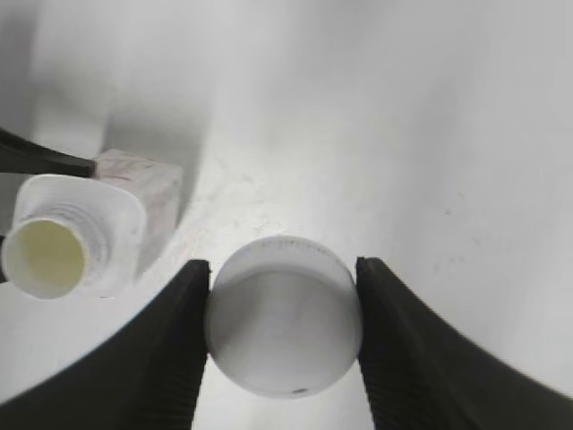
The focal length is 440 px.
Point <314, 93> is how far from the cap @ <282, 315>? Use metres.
0.201
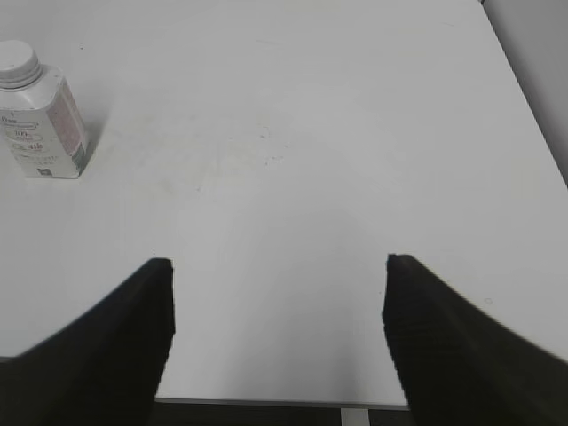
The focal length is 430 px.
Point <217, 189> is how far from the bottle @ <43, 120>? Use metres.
0.160
